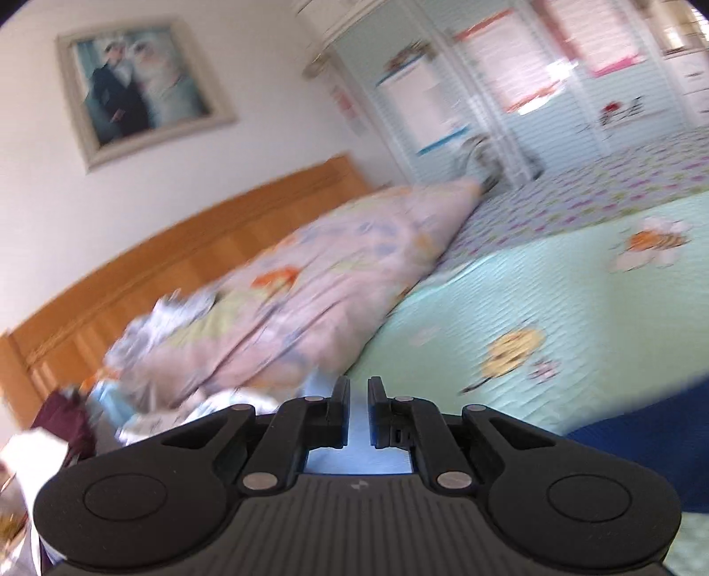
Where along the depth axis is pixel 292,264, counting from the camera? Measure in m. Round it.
0.69

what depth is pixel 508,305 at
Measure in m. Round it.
0.45

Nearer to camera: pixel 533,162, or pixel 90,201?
pixel 90,201

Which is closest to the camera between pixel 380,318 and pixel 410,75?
pixel 380,318

